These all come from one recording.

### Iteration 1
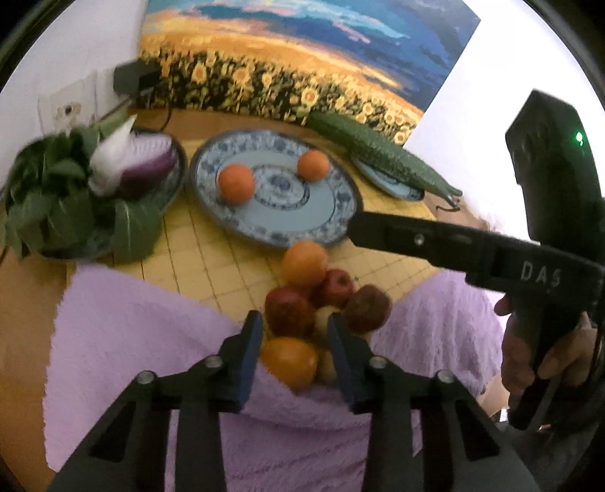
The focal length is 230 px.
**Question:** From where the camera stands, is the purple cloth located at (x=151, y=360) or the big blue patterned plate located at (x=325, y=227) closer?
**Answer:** purple cloth

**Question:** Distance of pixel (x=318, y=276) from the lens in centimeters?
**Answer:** 15.0


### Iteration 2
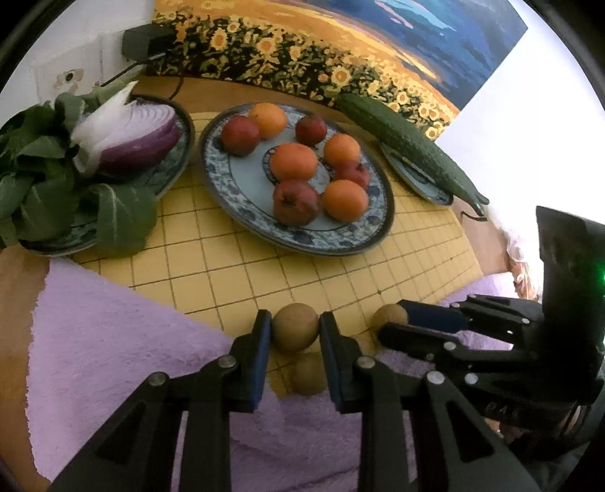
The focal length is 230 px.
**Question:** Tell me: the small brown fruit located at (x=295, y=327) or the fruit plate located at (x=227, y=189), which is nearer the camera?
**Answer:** small brown fruit

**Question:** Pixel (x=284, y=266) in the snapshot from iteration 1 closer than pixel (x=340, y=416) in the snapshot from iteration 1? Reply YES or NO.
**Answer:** NO

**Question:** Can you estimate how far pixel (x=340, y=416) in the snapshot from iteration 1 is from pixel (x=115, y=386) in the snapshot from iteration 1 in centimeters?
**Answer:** 13.6


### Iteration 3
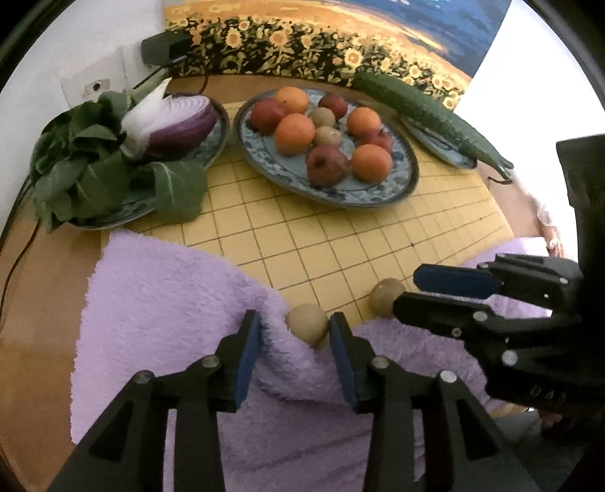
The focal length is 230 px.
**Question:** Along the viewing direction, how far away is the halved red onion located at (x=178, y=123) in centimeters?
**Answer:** 11.8

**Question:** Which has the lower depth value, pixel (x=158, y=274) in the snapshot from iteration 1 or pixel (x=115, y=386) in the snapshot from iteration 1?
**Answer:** pixel (x=115, y=386) in the snapshot from iteration 1

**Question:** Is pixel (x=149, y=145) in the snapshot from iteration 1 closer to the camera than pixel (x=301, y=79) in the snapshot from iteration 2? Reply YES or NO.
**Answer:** YES

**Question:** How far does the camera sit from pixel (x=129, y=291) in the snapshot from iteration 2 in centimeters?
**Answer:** 10.2

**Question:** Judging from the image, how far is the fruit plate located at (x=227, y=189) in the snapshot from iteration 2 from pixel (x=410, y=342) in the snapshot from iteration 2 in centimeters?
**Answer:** 15.5

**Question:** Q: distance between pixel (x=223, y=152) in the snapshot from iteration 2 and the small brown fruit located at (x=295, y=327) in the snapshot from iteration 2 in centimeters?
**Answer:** 14.3

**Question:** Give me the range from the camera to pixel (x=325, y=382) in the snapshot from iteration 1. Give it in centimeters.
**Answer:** 13.1

